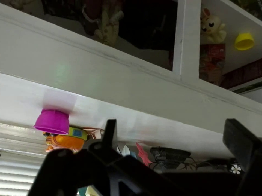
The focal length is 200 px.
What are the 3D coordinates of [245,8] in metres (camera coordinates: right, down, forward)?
(0.420, -0.329, 0.733)

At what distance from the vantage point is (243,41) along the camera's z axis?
63.0 cm

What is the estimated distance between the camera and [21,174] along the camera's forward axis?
59.4cm

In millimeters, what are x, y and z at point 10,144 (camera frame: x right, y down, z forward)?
(-336, 129, 563)

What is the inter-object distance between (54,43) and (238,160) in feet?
0.757

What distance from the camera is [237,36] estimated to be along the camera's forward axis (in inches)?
25.41

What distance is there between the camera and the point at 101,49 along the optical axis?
0.297 meters

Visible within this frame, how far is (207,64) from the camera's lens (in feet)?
2.401

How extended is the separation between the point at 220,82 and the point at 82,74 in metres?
0.772

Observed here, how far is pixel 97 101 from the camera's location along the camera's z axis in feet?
0.865

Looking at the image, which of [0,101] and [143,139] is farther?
[143,139]

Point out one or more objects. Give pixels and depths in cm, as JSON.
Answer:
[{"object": "magenta cup", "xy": [53, 121], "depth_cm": 33.1}, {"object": "orange toy", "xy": [65, 142], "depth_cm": 46.9}]

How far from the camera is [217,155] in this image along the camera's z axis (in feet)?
2.095

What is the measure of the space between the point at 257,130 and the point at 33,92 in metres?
0.396

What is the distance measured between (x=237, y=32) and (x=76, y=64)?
1.901 ft

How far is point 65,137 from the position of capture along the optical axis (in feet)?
1.532

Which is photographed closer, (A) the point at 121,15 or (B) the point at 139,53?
(A) the point at 121,15

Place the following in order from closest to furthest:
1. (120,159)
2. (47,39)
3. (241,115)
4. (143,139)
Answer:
(120,159) < (47,39) < (241,115) < (143,139)
